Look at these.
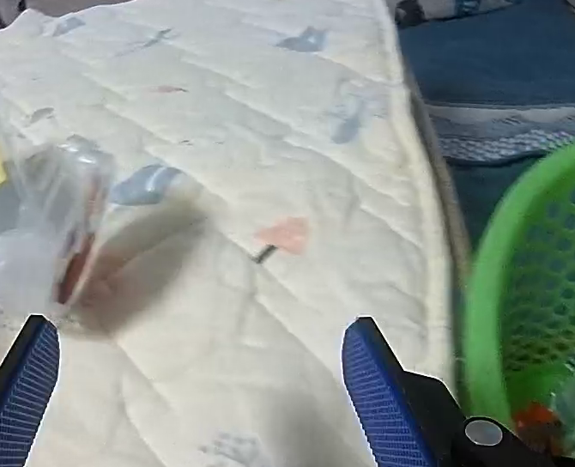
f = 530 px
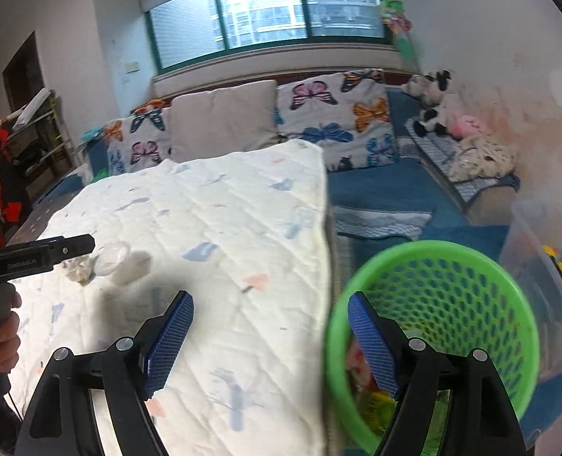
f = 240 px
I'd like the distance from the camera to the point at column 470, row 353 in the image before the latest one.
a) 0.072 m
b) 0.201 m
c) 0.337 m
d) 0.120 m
b
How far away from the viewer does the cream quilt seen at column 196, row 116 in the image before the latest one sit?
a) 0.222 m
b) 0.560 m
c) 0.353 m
c
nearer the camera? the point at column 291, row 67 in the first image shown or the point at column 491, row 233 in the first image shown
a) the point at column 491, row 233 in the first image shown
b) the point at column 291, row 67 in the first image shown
a
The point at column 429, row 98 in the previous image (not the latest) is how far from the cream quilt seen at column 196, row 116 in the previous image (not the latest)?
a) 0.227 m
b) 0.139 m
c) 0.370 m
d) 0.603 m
d
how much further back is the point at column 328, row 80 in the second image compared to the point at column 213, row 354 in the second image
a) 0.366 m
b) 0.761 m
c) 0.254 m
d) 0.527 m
b
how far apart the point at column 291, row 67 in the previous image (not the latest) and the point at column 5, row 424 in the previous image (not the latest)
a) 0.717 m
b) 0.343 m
b
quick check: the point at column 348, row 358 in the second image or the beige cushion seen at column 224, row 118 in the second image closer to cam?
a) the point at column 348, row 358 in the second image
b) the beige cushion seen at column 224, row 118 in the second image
a
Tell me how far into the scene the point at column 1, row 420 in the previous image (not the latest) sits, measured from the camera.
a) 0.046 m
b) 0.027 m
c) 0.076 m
c
